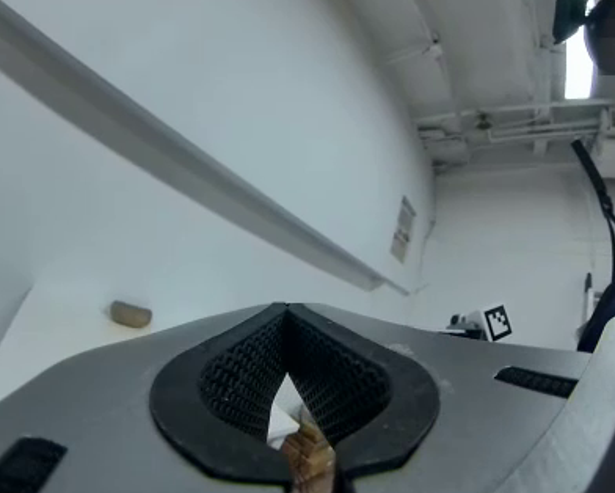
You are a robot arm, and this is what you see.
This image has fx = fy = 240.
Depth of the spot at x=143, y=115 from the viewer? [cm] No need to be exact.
Looks like 68 cm.
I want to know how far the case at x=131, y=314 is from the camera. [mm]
Its depth is about 812 mm.
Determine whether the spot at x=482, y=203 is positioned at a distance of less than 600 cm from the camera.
yes
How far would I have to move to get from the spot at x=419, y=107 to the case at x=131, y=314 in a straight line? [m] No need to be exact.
Straight line: 2.89 m.
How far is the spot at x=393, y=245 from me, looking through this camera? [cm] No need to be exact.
219 cm from the camera.
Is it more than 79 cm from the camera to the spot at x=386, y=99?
yes
